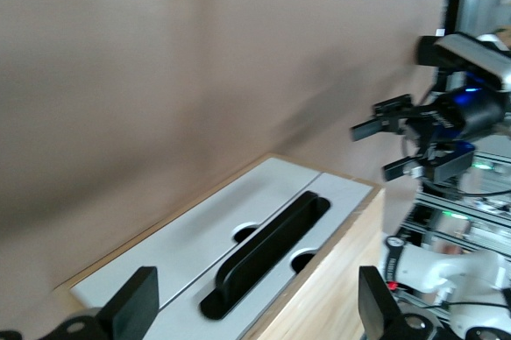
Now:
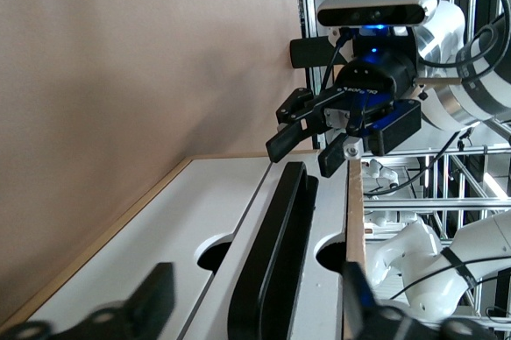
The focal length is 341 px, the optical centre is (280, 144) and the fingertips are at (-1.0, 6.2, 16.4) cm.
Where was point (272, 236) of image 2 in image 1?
[264, 236]
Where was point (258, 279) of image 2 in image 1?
[236, 262]
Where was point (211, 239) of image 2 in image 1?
[246, 224]
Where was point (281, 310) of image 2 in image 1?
[250, 280]
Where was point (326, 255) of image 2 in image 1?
[299, 260]
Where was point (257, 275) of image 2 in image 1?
[237, 259]
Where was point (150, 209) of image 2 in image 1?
[224, 191]
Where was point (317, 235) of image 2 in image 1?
[302, 245]
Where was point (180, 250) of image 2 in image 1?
[224, 227]
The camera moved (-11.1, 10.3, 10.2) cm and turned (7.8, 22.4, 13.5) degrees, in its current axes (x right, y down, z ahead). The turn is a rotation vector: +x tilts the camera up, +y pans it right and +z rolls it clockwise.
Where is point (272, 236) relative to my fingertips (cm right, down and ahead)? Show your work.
Match in image 1: (264, 236)
Lens distortion: small
Corrected for the turn = (264, 236) rotated by (-7.8, -22.4, -13.5) degrees = (150, 318)
Disparity in x = 150 - 272 = -122 px
Pixels from centre = 150 - 280 = -130 px
Depth = (focal length × move right - pixels from centre × move ahead) / disparity = (341 × (-11.1) - (-130) × 10.2) / (-122) = (-3785.1 - (-1326)) / (-122) = -2459.1 / (-122) = 20.2 cm
Right of the camera = (x - centre x) × depth / focal length = (272 - 280) × 20.2 / 341 = -0.5 cm
Down from the camera = (y - centre y) × depth / focal length = (236 - 144) × 20.2 / 341 = 5.4 cm
Offset = (right, down, depth) - fingertips = (-0.5, 5.4, 20.2) - (-1.0, 6.2, 16.4) = (0.5, -0.8, 3.8) cm
Between the fingers? no
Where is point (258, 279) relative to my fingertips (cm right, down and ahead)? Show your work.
Match in image 1: (236, 262)
Lens distortion: small
Corrected for the turn = (236, 262) rotated by (-7.8, -22.4, -13.5) degrees = (121, 363)
Disparity in x = 121 - 258 = -137 px
Pixels from centre = 121 - 280 = -159 px
Depth = (focal length × move right - pixels from centre × move ahead) / disparity = (341 × (-11.1) - (-159) × 10.2) / (-137) = (-3785.1 - (-1621.8)) / (-137) = -2163.3 / (-137) = 15.8 cm
Right of the camera = (x - centre x) × depth / focal length = (258 - 280) × 15.8 / 341 = -1.0 cm
Down from the camera = (y - centre y) × depth / focal length = (279 - 144) × 15.8 / 341 = 6.3 cm
Offset = (right, down, depth) - fingertips = (-1.0, 6.3, 15.8) - (-1.0, 6.2, 16.4) = (0.0, 0.1, -0.6) cm
Between the fingers? yes
